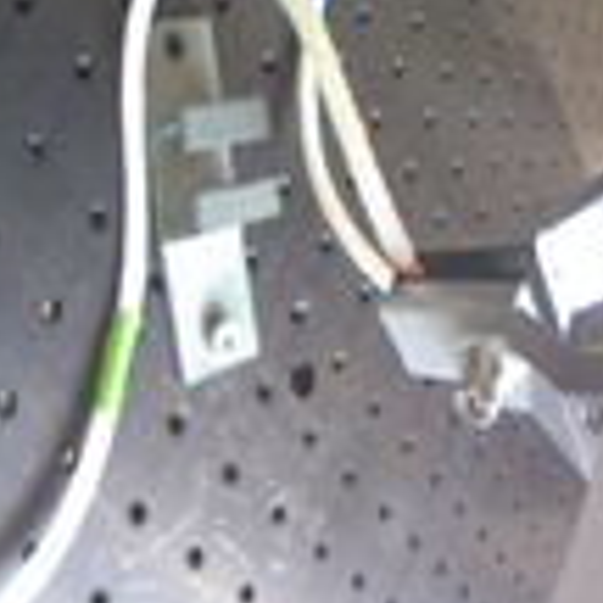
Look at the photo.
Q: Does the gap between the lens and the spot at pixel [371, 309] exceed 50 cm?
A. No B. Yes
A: A
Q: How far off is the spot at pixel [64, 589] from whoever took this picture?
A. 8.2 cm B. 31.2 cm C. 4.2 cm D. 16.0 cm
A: D
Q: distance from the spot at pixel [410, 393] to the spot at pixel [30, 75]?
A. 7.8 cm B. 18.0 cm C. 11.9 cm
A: B
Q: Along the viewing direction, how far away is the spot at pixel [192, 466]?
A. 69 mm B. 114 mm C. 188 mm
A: C
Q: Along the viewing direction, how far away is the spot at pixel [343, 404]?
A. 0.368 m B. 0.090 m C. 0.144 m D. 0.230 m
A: D
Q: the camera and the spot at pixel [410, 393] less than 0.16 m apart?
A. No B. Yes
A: A
